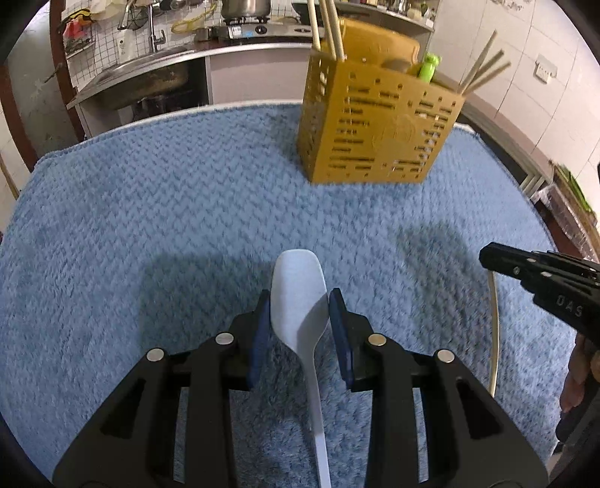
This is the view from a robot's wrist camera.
1. Is the yellow perforated utensil holder at [379, 131] further away from the camera than the white spoon at [296, 297]?
yes
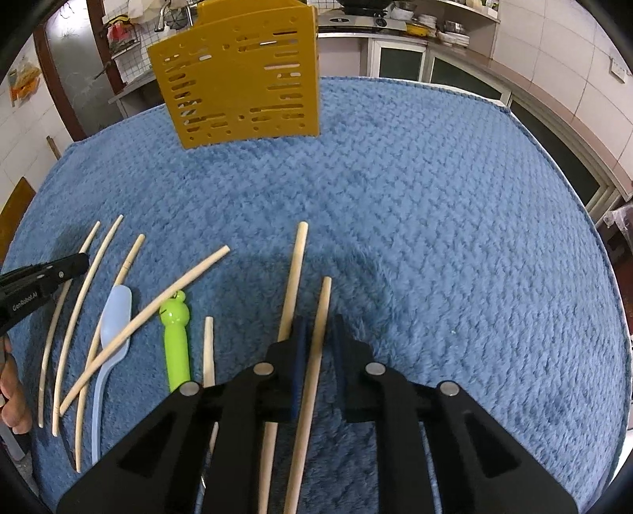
2. Is point [438, 74] further away from the camera than the light blue spoon at [115, 316]?
yes
